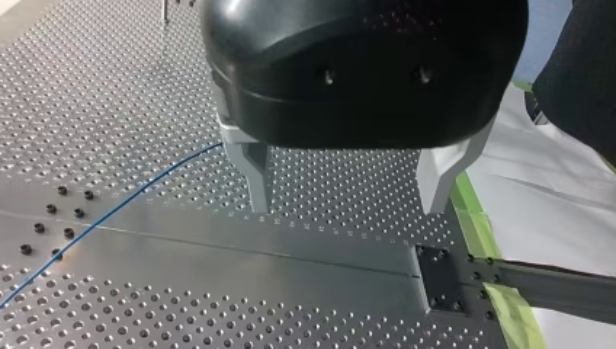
Q1. Straight-line distance, point <127, 121> to point <35, 303> in cm? Number only.
A1. 30.7

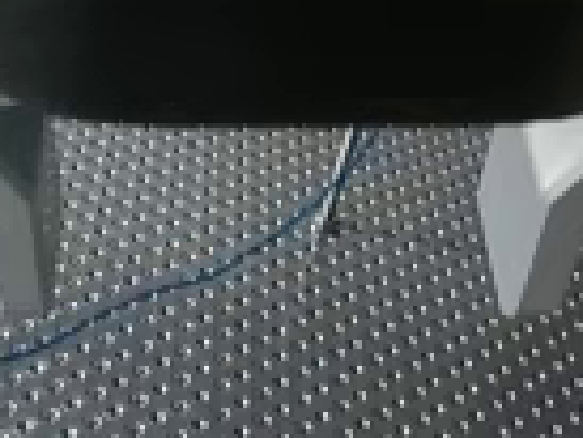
Q2. Straight-line distance, point <355, 176> to point <146, 291> in cm? Number only.
A2. 19.6

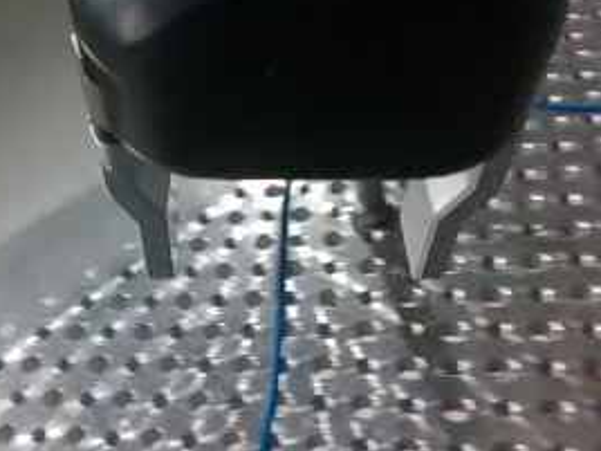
Q3. Straight-line distance, point <362, 440> to point <196, 346> in cm? Number only.
A3. 7.0

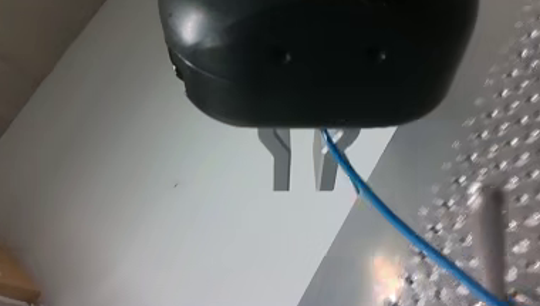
Q4. Straight-line distance, point <174, 185> to point <6, 242> in cm? Number only.
A4. 75.3

